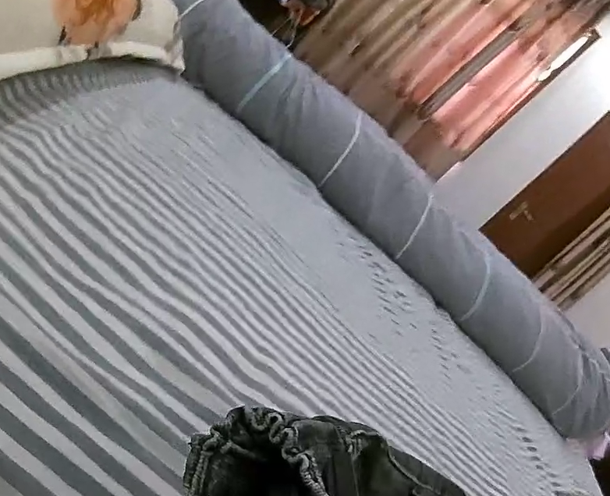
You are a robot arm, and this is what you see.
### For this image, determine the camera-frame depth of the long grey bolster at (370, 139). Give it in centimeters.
86 cm.

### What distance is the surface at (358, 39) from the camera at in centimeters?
306 cm.

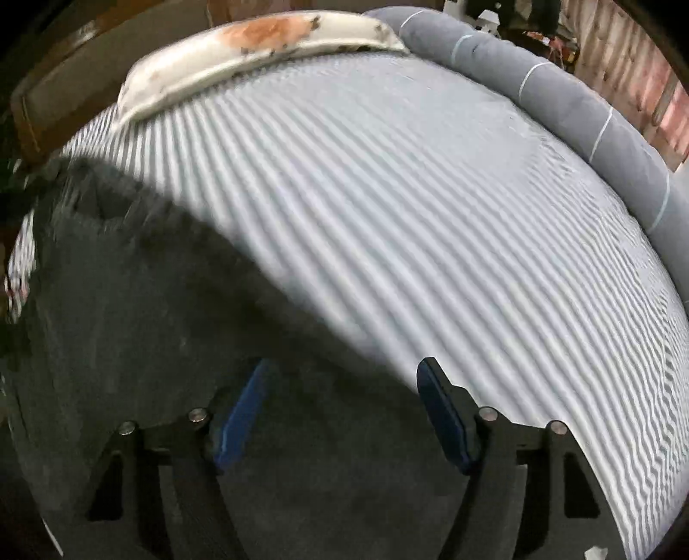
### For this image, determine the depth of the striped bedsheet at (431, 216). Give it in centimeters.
19 cm.

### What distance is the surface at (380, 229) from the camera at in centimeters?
18 cm.

